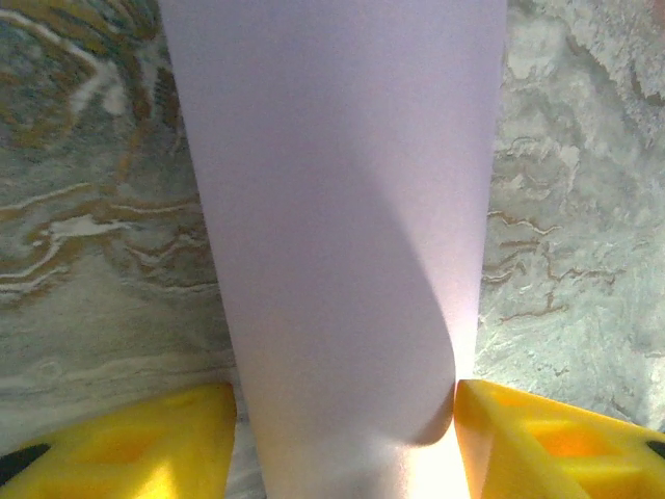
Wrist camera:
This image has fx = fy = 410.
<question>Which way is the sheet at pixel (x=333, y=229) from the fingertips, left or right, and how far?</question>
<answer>Left: 0.2 cm.</answer>
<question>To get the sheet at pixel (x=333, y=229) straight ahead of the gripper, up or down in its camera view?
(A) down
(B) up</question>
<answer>(B)</answer>
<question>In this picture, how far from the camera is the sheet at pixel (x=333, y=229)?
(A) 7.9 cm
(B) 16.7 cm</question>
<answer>(A)</answer>
